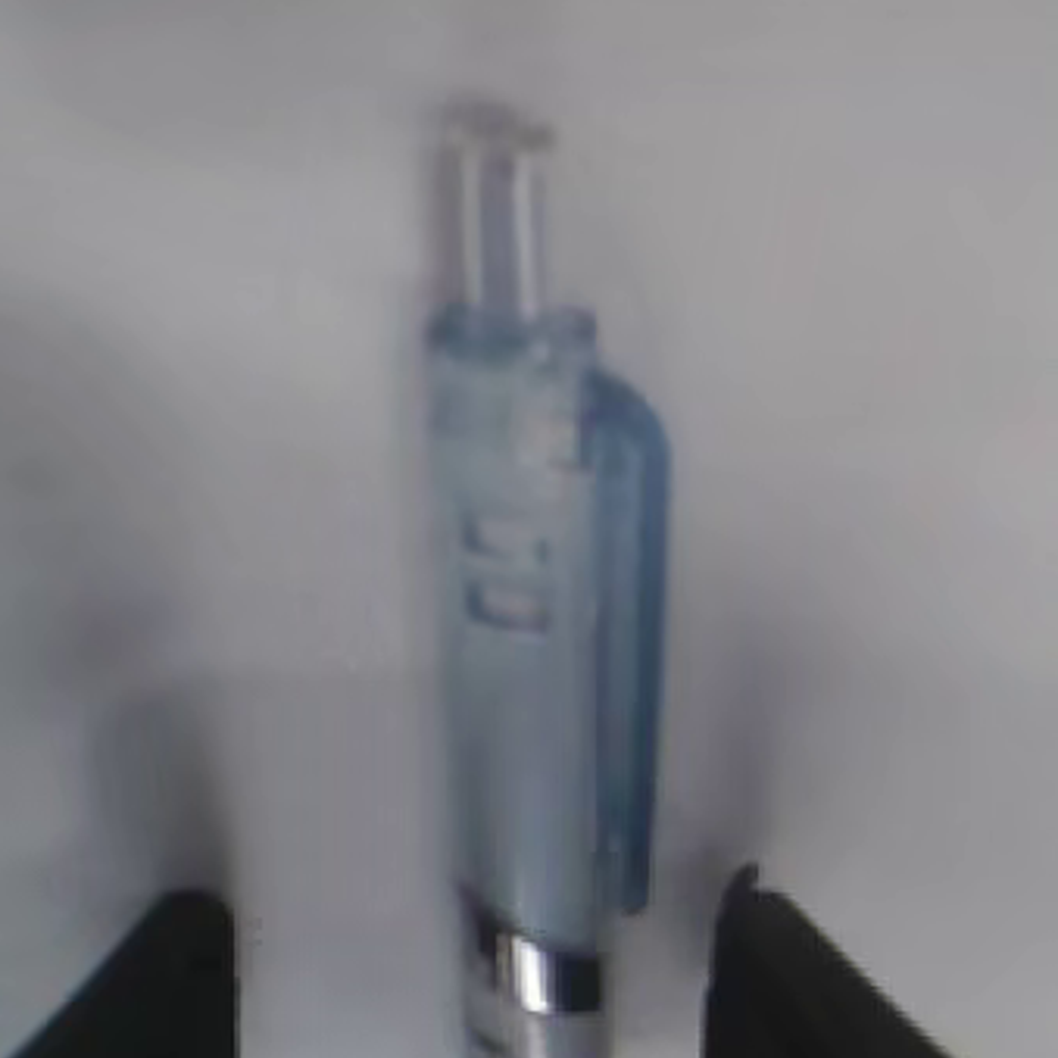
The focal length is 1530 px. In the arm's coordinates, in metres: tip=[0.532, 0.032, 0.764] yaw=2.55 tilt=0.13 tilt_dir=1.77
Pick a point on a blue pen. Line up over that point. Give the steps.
Blue pen: at (547, 447)
Going straight down, the gripper lands at: (475, 1006)
Error right in the picture ≈ 0.003 m
Error up in the picture ≈ 0.049 m
Picture right, in the arm's axes = (cos(yaw), sin(yaw)) = (cos(2.55), sin(2.55)) = (-0.830, 0.558)
Picture up, in the arm's axes = (-sin(yaw), cos(yaw)) = (-0.558, -0.830)
Move = error right × picture right + error up × picture up = 0.003 × (-0.830, 0.558) + 0.049 × (-0.558, -0.830) = (-0.030, -0.039) m
New position = tip + move = (0.532, 0.032) + (-0.030, -0.039) = (0.502, -0.007) m
Length of the move = √((-0.030)² + (-0.039)²) = 0.049 m
Lined up to begin with (within 0.02 m)? 0.049 ≥ 0.02, so no
